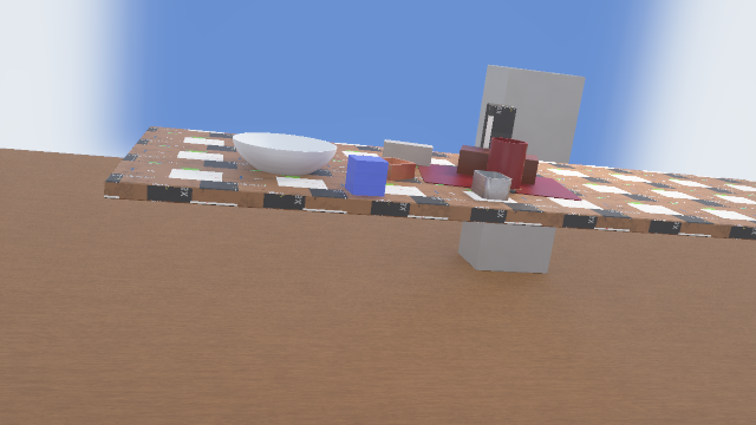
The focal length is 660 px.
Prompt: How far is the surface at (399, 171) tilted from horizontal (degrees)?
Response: Around 90 deg

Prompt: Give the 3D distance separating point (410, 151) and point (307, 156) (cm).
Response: Around 36 centimetres

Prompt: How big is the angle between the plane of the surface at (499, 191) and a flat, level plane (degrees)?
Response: Around 90 deg

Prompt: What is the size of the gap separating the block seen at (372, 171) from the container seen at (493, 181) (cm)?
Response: Around 20 centimetres

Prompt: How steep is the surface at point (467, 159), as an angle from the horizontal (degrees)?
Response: Around 90 deg

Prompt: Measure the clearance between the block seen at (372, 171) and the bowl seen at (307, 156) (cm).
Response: Around 6 centimetres

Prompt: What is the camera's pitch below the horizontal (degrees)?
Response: Around 14 deg

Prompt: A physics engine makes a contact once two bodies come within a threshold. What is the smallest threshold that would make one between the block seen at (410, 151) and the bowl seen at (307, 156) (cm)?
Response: Around 20 centimetres

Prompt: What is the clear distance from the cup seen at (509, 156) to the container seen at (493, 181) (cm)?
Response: Around 4 centimetres

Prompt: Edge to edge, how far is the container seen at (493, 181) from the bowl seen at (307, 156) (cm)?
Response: Around 26 centimetres

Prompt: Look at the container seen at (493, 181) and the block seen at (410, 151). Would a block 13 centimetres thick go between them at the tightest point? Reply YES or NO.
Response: YES

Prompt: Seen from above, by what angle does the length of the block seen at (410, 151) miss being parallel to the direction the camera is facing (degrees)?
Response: Around 89 deg

